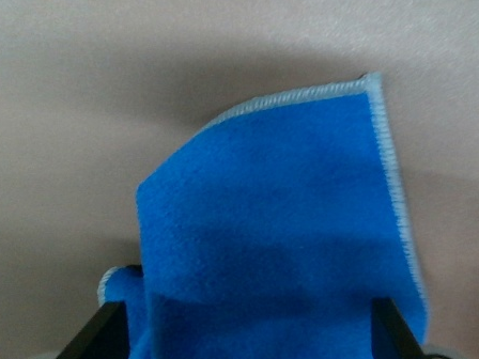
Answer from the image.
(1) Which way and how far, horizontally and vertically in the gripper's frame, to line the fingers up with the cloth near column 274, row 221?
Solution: 0.9 centimetres to the right / 3.2 centimetres up.
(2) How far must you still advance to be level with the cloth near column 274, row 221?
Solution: 0.5 centimetres.
